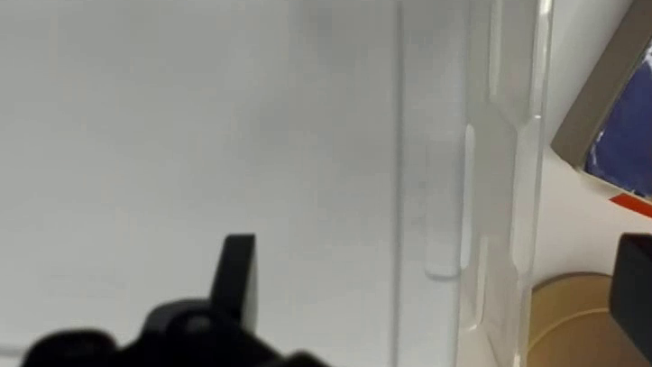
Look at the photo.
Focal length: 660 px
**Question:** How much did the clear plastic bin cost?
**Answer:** The photo doesn't show what the bin cost, so I can't tell.

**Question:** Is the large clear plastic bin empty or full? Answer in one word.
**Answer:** Empty

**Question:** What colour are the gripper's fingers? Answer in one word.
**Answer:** Black

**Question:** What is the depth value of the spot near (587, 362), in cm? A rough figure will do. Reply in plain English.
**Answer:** Close to 34cm.

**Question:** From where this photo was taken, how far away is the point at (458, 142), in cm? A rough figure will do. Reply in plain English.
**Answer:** Estimated at 25cm.

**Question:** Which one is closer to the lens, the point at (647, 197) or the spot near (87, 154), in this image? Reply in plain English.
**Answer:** Should be the spot near (87, 154).

